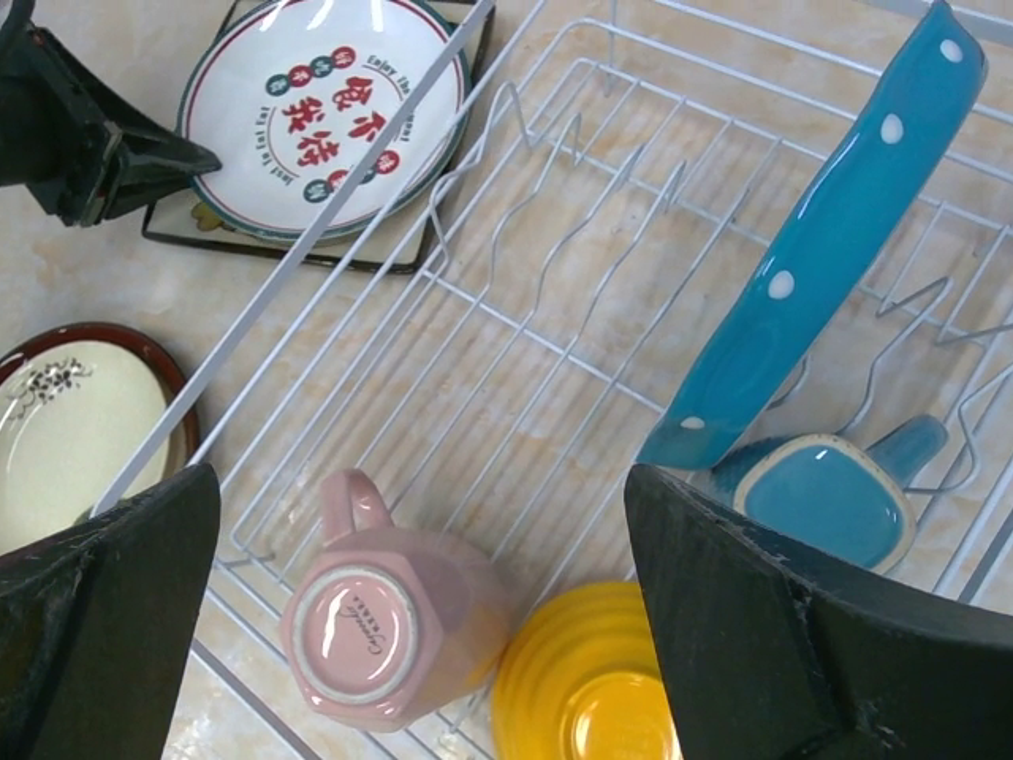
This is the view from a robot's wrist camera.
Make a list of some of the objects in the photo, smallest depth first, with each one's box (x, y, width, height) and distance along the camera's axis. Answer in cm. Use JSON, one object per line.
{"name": "blue mug", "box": [712, 415, 236, 158], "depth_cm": 22.5}
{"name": "pink mug", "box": [280, 470, 234, 262], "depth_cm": 24.3}
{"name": "yellow bowl", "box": [492, 583, 190, 177], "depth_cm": 28.0}

